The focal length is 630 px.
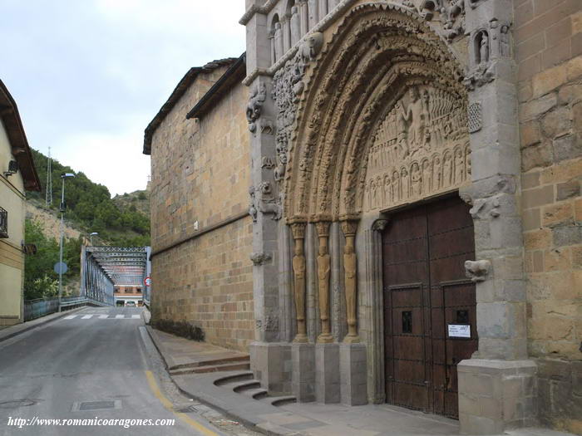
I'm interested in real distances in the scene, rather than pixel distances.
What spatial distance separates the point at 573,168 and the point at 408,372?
457 cm

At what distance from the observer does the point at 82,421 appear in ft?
26.1

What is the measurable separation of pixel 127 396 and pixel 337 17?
6727 mm

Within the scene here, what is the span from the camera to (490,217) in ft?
20.9

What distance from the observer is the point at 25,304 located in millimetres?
28859

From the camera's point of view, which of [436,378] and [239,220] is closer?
[436,378]

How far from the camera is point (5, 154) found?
24.0m

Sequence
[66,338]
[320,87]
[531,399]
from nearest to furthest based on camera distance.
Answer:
[531,399]
[320,87]
[66,338]

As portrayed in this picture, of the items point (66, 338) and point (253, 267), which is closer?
point (253, 267)

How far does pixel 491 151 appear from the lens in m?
6.35

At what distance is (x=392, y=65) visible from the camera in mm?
9375

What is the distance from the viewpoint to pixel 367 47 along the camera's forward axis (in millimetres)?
9477

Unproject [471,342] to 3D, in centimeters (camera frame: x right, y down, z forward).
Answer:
(232, 160, 802)

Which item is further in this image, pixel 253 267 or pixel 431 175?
pixel 253 267

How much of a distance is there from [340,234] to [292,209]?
1.01m

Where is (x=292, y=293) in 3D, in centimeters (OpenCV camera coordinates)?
(2, 132, 1092)

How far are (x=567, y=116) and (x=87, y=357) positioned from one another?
39.6 ft

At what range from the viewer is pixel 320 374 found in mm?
10219

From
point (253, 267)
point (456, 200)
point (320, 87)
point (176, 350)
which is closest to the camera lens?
point (456, 200)

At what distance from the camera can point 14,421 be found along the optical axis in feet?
26.2

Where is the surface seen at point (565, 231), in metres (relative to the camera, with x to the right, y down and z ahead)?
(2.61, 0.13, 5.94)

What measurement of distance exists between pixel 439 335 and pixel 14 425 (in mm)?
5662

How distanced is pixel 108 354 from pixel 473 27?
1190 centimetres
